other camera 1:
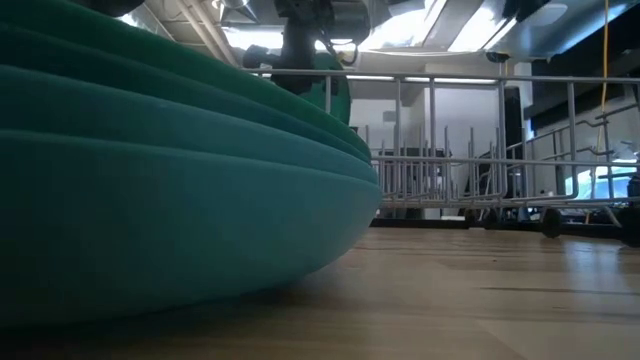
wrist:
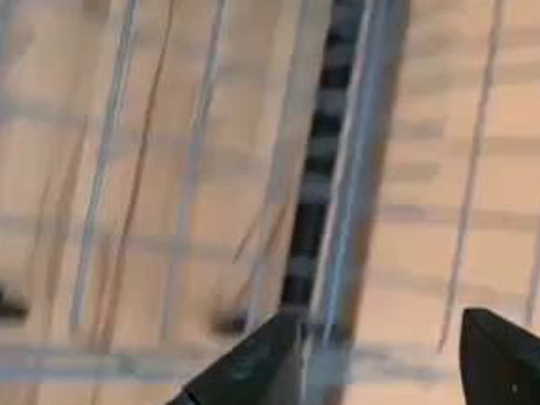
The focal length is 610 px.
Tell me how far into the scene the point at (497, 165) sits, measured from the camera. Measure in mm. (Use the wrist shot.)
682 millimetres.

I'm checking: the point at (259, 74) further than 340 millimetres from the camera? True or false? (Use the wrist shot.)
True.

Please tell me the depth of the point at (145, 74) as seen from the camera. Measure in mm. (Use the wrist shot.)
440 millimetres.

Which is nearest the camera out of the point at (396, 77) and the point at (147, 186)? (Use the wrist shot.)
The point at (147, 186).

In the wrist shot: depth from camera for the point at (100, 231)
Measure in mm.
428 millimetres.

